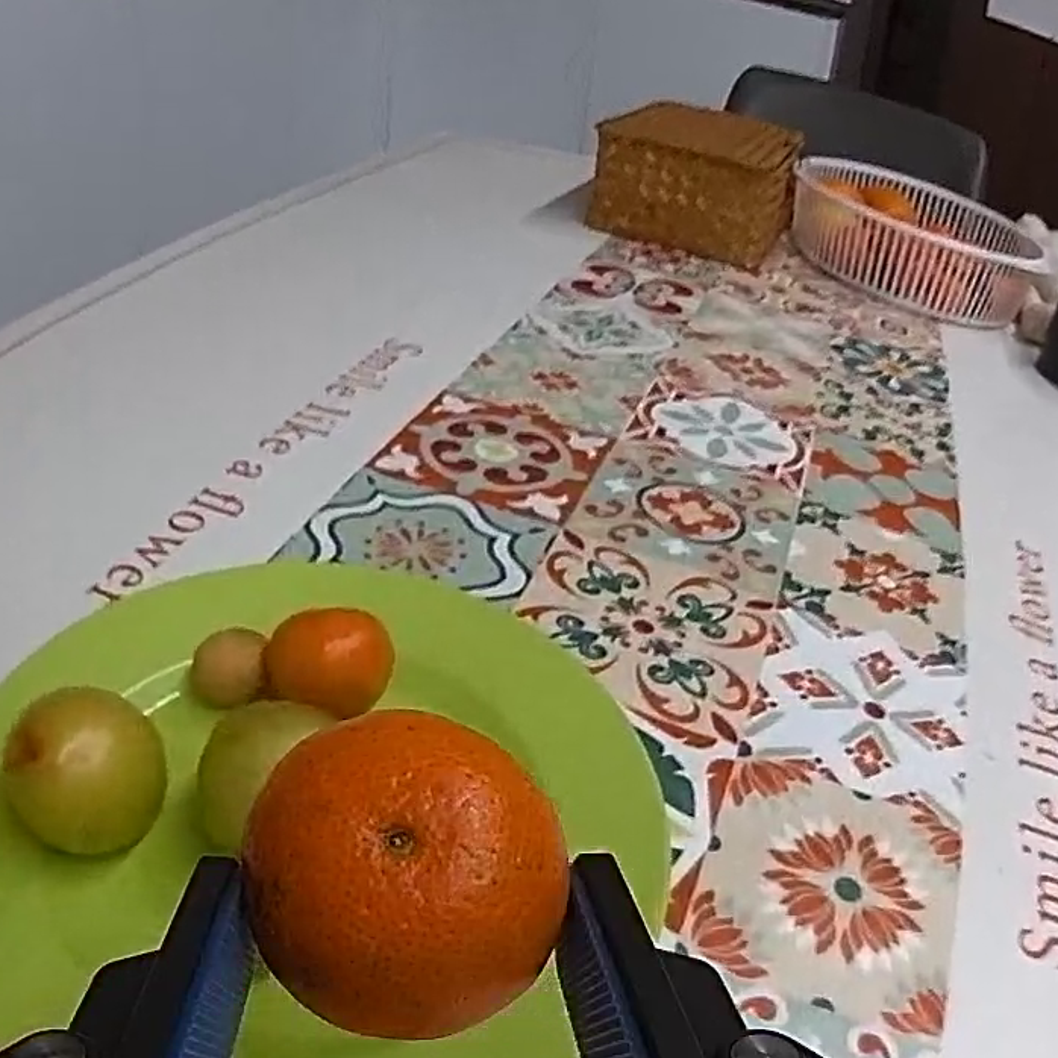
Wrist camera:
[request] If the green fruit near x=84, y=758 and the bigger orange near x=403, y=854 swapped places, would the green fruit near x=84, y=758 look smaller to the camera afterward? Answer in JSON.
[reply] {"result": "no"}
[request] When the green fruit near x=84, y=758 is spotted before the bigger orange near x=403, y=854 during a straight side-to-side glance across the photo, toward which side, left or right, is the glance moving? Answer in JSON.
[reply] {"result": "right"}
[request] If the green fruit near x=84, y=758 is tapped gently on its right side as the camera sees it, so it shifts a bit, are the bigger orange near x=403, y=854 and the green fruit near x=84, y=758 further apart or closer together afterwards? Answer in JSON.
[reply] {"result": "further apart"}
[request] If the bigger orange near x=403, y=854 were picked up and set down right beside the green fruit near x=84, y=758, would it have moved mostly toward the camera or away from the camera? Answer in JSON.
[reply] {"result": "away from the camera"}
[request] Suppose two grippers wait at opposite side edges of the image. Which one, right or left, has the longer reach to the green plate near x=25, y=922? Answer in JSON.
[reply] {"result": "right"}
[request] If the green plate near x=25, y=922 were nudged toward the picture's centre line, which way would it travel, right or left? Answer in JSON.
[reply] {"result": "right"}
